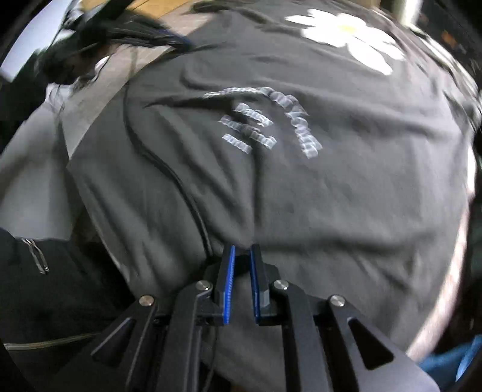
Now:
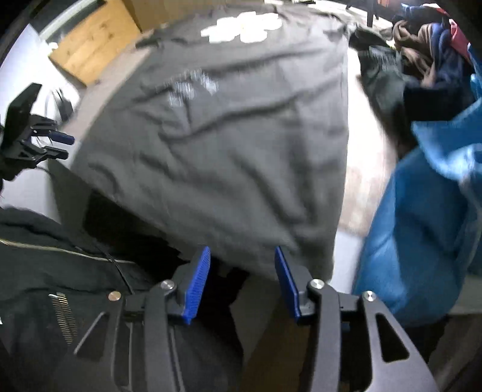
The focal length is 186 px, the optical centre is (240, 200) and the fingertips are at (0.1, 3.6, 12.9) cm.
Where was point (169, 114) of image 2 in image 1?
[221, 169]
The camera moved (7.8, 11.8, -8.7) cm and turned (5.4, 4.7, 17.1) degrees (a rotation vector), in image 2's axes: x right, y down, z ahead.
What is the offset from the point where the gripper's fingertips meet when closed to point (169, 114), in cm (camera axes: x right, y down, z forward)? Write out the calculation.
Match in image 1: (221, 169)
Lens distortion: too large to triangulate
Depth by eye ≈ 24.3 cm
Right of the camera ≈ -10.7 cm
Down from the camera ≈ -12.9 cm
Offset = (right, down, depth) − fingertips = (-10.7, -12.9, 24.3) − (0.1, 3.6, 12.9) = (-10.8, -16.5, 11.4) cm
Between the fingers? no
